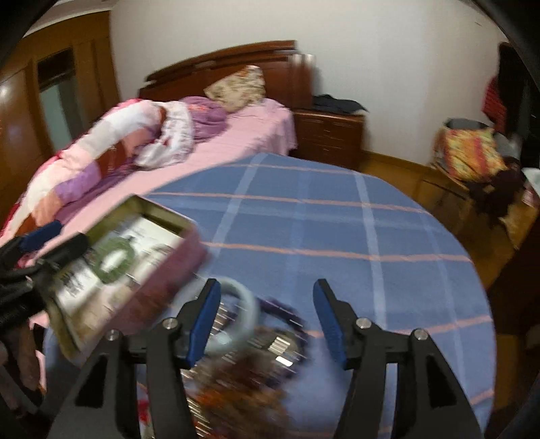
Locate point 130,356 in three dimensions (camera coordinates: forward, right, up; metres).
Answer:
(0.060, -0.055, -0.052)

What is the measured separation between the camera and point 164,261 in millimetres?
176

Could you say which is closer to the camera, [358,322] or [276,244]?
[358,322]

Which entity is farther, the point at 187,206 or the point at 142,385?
the point at 187,206

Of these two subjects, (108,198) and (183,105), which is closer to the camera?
(108,198)

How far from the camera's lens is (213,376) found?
126 mm

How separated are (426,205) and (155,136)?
177.7 centimetres

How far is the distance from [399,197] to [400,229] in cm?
7.7

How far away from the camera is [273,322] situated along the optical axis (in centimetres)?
17.2

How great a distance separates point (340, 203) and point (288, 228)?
0.287ft

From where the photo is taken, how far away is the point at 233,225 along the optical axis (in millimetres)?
266

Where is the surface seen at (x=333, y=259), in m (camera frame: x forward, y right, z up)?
(0.214, 0.076, -0.031)

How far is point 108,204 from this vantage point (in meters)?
0.629

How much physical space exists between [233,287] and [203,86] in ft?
6.584

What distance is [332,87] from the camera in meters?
1.404

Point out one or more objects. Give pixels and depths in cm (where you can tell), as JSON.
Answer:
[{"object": "green bangle", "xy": [113, 260]}, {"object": "tin", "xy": [169, 267], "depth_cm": 18.2}, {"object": "pale jade bangle", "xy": [248, 316]}]

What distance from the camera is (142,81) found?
1.816 meters

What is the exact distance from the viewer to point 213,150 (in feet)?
2.912
